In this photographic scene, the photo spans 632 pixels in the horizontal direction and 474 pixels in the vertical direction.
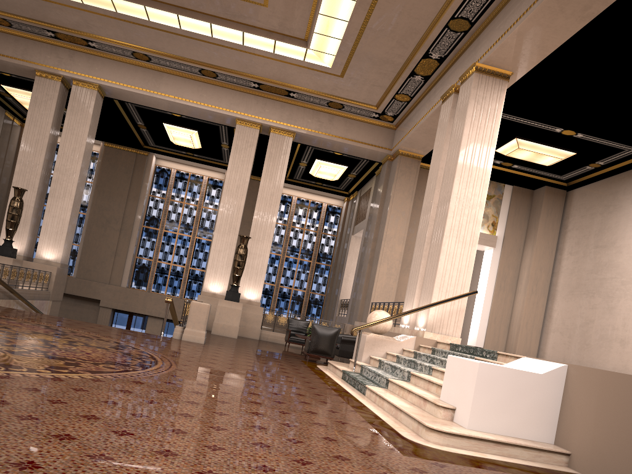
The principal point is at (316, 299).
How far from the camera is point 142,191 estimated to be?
73.6ft

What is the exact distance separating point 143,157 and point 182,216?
2808 millimetres

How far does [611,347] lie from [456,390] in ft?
32.4

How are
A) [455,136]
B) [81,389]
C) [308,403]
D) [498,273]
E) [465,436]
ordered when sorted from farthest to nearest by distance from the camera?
[498,273] > [455,136] > [308,403] > [465,436] > [81,389]

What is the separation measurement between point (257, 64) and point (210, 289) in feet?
21.0

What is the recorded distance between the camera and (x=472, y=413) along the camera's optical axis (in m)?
5.31

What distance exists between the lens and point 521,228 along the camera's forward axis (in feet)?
57.3

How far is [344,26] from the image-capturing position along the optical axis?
38.9 ft

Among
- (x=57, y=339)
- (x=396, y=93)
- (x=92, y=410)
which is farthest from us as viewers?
(x=396, y=93)

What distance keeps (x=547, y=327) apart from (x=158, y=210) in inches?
626

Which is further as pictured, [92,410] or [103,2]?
[103,2]

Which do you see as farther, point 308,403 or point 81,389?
point 308,403

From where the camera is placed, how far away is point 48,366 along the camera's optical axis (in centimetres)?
511

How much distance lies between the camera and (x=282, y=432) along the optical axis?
4.22 metres

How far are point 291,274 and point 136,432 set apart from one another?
807 inches

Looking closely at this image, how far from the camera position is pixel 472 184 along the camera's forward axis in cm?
1046

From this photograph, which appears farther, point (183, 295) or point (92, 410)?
point (183, 295)

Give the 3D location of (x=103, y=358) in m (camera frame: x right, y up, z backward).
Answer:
(-2.46, -0.69, -6.30)

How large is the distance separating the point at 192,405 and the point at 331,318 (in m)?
17.8

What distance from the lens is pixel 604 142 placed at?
43.6ft

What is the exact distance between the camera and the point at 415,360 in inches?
335

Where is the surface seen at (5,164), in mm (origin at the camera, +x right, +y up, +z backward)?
(-12028, 5223, -21046)

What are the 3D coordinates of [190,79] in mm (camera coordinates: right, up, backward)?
(-3678, 6428, -15924)
